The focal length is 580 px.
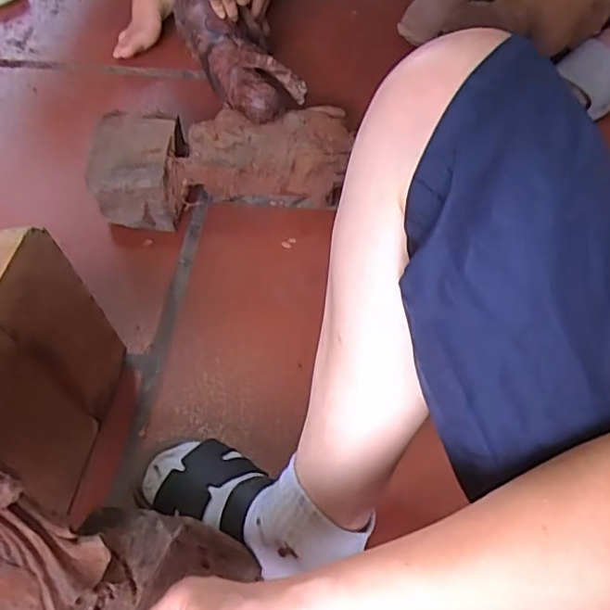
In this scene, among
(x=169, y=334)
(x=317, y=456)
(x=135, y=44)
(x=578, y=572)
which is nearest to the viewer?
(x=578, y=572)

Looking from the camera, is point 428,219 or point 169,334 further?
point 169,334

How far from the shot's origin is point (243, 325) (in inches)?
27.37

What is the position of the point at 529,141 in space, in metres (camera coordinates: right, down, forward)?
(0.118, -0.086, 0.305)

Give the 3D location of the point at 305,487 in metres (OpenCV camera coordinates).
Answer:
(0.000, 0.138, 0.440)

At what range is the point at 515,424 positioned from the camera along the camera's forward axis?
328 millimetres

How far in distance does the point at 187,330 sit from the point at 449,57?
0.466 meters

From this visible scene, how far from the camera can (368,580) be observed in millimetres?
305

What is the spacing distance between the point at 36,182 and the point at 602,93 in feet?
2.943

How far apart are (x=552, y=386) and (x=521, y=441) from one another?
3.7cm

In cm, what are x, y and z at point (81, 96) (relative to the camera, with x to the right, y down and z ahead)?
(-36.8, -34.2, 95.3)

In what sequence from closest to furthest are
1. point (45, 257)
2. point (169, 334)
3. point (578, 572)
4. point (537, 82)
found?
point (578, 572)
point (537, 82)
point (45, 257)
point (169, 334)

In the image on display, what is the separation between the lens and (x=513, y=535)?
0.287 m

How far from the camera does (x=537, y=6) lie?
2.352 feet

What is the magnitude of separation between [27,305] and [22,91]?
610 mm

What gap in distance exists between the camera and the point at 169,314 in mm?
702

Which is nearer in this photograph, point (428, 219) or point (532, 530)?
point (532, 530)

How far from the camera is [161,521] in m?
0.429

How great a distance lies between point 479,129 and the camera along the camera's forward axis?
30.2cm

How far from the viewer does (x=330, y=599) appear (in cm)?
30.8

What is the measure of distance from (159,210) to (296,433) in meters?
0.326

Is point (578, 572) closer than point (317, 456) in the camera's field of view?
Yes

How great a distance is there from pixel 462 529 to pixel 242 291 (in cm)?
47.0
